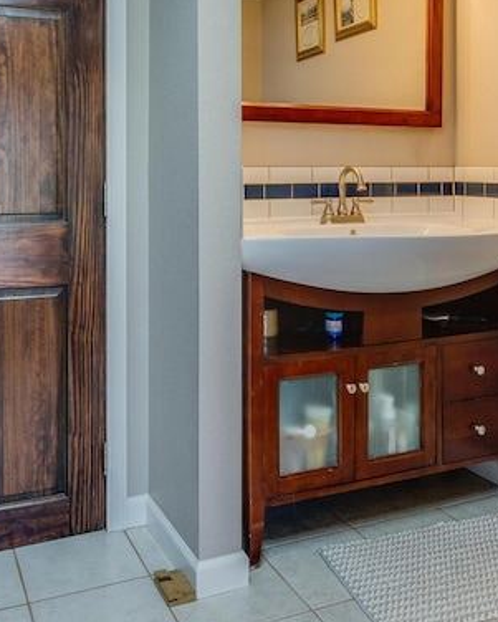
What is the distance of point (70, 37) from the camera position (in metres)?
2.15

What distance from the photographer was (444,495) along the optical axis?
268 cm

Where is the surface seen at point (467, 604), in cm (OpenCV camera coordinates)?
(55, 72, 207)

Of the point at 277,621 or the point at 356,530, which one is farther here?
the point at 356,530

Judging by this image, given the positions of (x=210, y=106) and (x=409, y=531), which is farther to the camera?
(x=409, y=531)

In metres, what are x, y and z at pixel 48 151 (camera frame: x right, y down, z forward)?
(-0.60, -0.48, 2.19)

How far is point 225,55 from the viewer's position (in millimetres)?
1908

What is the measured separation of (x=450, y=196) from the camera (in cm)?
281

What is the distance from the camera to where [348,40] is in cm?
249

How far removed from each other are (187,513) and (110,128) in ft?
3.71

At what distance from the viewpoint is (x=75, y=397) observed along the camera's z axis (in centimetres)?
235

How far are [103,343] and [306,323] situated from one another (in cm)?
65

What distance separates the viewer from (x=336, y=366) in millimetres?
2254

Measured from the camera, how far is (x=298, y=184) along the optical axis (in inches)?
98.9

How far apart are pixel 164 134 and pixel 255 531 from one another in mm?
1138

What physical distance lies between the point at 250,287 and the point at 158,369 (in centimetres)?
47

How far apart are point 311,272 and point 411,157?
0.93 m

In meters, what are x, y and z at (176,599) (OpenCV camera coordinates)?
(-0.19, 0.72, 2.10)

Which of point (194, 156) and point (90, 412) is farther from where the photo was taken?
point (90, 412)

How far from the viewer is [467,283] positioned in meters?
2.45

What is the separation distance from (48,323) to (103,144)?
56 centimetres
